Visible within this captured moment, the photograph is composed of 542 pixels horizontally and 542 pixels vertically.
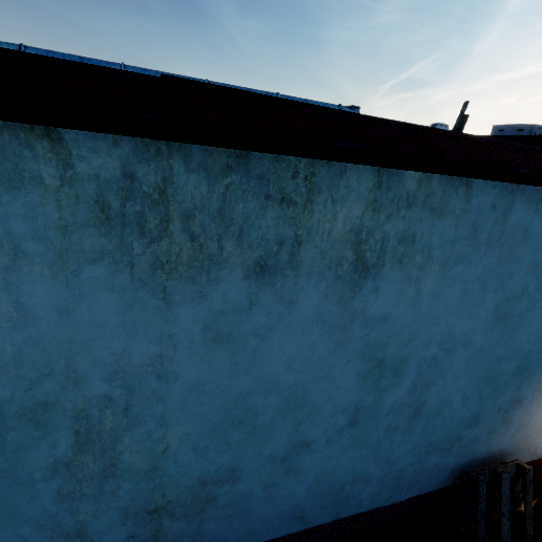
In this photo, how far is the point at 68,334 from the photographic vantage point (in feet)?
5.85

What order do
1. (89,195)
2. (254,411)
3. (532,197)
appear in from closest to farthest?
(89,195)
(254,411)
(532,197)

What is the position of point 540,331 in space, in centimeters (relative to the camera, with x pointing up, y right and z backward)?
(-58, 259, -328)

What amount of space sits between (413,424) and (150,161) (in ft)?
10.1

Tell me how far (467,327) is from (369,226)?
146 centimetres

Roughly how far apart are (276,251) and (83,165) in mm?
1089

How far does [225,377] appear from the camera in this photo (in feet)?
7.30

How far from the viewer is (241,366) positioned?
88.0 inches

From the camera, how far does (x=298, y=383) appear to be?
245 cm

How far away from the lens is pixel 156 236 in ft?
5.75

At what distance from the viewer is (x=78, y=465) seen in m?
2.08

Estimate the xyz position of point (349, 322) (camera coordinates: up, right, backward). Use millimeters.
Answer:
(-363, 559, -2415)

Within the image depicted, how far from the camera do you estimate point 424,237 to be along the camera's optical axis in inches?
93.3

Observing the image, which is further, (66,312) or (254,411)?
(254,411)

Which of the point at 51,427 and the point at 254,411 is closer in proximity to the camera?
the point at 51,427

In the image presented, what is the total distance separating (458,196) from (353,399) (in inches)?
67.9

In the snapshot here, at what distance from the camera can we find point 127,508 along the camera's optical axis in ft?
7.66

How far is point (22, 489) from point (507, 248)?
3740 millimetres

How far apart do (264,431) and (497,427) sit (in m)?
2.73

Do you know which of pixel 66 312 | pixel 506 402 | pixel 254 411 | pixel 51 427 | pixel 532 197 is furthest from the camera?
pixel 506 402

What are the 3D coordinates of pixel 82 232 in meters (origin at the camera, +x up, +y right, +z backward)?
(0.19, -0.92, -1.63)

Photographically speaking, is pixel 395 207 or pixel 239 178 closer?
pixel 239 178

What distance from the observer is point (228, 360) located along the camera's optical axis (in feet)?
7.15
